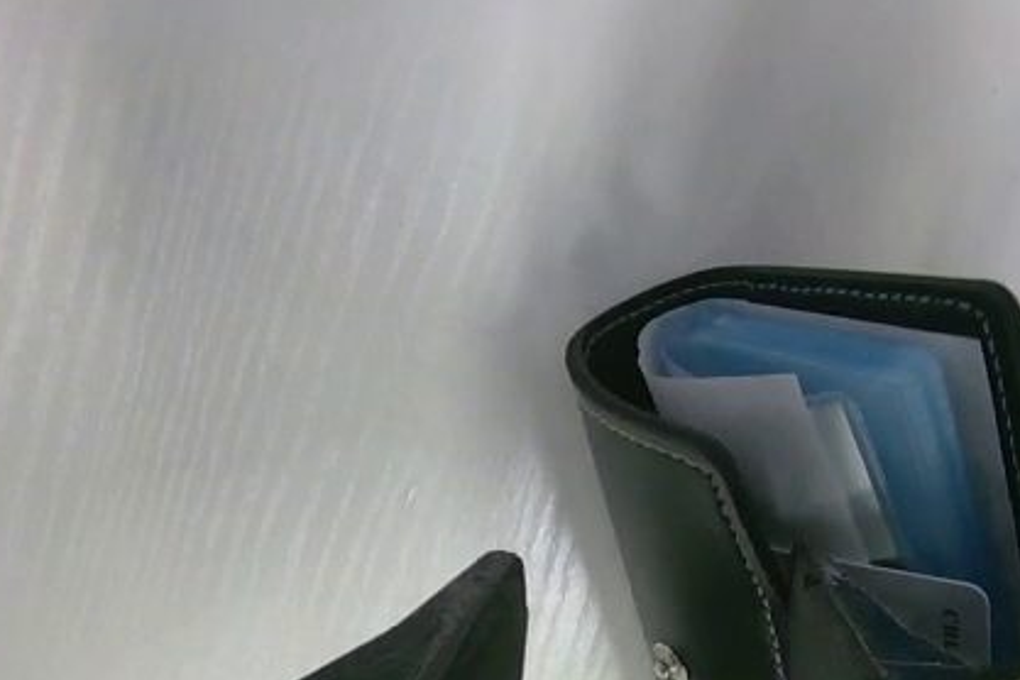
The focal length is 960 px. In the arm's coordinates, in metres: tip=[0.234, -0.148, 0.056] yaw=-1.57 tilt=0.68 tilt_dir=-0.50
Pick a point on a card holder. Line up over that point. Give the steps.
Card holder: pixel (708, 578)
Where the gripper would land: (651, 574)
Gap right in the picture ≈ 0.005 m
Gap up in the picture ≈ 0.002 m
Picture right, in the arm's axes = (cos(yaw), sin(yaw)) = (cos(-1.57), sin(-1.57)) = (0.001, -1.000)
Picture up, in the arm's axes = (-sin(yaw), cos(yaw)) = (1.000, 0.001)
Move = gap right · picture right + gap up · picture up = 0.005 · (0.001, -1.000) + 0.002 · (1.000, 0.001) = (0.002, -0.005) m
Target = tip + move = (0.234, -0.148) + (0.002, -0.005) = (0.236, -0.153) m
Length of the move = √(0.002² + (-0.005)²) = 0.005 m
Lined up to begin with (within 0.02 m)? 0.005 < 0.02, so yes
